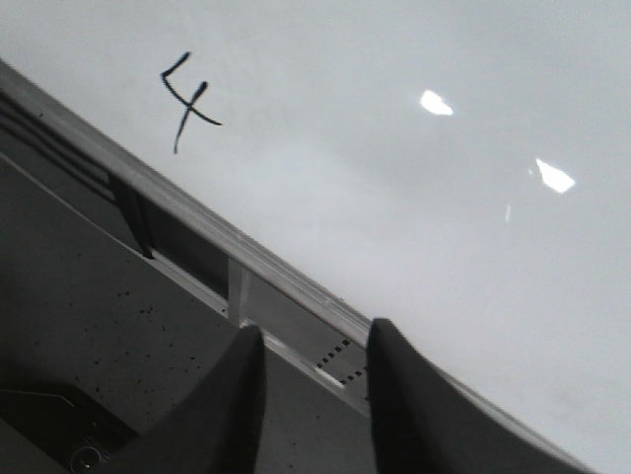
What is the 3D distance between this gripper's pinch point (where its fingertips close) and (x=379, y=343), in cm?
2.1

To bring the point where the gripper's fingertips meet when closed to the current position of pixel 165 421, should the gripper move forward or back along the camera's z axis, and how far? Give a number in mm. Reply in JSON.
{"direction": "back", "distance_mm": 43}

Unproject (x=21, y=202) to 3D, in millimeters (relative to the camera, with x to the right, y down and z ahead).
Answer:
(-714, -57, 1167)

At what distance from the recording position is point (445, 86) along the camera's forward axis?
0.835 ft

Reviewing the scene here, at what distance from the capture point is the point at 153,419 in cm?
101.0

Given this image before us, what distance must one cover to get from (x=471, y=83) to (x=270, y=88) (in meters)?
0.113

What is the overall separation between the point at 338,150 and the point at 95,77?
0.564 feet

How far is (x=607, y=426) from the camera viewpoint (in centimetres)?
28.6

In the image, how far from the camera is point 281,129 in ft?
0.957

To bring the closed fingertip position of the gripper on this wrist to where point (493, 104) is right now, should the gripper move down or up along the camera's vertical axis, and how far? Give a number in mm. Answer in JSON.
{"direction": "up", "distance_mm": 95}

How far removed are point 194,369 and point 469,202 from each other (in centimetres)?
92.7

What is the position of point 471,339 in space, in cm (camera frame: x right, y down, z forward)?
(9.3, 6.8, 29.6)

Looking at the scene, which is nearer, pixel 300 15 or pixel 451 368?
pixel 300 15

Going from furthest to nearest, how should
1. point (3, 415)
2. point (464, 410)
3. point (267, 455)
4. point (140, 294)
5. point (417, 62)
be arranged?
point (140, 294), point (267, 455), point (3, 415), point (417, 62), point (464, 410)

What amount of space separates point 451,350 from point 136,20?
281mm

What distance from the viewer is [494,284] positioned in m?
0.281

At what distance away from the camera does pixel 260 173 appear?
0.305 metres

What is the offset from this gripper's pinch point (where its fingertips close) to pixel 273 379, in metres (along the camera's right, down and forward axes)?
(-0.104, 0.310, 0.966)

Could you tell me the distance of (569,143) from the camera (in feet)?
0.802

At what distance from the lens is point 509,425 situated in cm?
30.3

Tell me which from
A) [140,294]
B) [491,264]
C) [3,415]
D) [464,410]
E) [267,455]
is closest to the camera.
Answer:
[464,410]

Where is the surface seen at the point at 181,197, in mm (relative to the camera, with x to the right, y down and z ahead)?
(-93, -19, 328)

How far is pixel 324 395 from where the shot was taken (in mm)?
1092

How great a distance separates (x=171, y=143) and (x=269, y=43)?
94 millimetres

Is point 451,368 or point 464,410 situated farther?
point 451,368

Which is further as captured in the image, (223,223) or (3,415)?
(3,415)

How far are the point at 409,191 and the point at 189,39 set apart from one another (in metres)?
0.160
